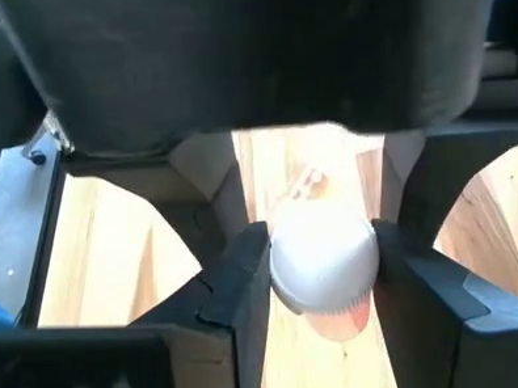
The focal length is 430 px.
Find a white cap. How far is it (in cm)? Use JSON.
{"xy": [324, 249], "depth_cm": 9.3}
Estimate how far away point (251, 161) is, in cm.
37.6
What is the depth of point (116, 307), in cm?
36.3
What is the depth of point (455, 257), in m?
0.276
